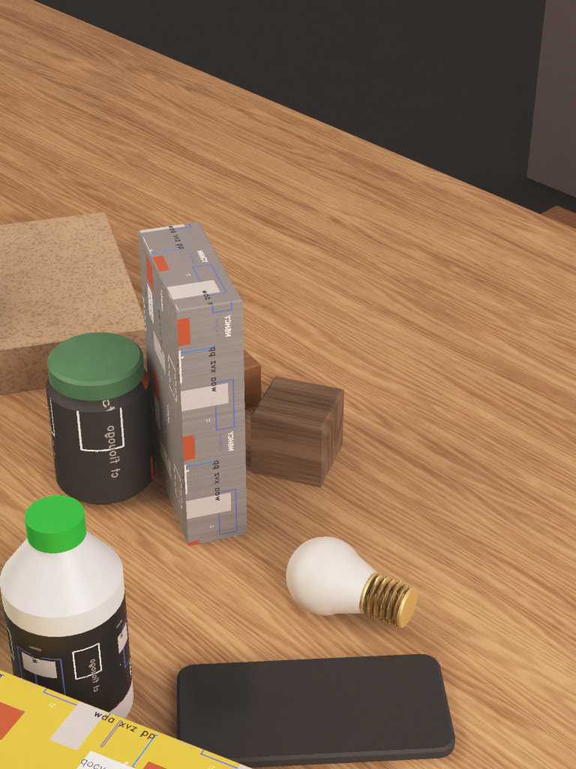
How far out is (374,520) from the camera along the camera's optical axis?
3.010 feet

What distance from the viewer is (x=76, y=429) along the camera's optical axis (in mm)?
890

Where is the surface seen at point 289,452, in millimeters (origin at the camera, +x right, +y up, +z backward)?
(1, -45, -936)

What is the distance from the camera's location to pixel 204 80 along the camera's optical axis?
1.51 meters

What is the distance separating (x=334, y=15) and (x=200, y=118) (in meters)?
2.33

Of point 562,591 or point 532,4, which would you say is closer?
point 562,591

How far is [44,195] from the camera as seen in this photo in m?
1.29

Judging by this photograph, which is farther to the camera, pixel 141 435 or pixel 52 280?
pixel 52 280

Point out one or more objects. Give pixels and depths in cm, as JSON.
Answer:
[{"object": "jar", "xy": [100, 417], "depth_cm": 88.3}, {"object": "bottle", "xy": [68, 609], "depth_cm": 71.2}]

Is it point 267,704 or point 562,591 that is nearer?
point 267,704

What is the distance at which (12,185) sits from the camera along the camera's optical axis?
1309 millimetres

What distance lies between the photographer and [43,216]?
1259mm

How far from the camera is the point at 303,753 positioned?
0.75 meters

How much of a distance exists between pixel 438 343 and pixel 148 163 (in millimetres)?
400

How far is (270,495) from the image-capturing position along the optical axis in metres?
0.94

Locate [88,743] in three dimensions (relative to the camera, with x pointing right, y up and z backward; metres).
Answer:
(-0.098, -0.175, -0.691)

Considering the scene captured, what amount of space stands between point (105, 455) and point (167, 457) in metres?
0.04

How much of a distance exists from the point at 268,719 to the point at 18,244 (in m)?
0.52
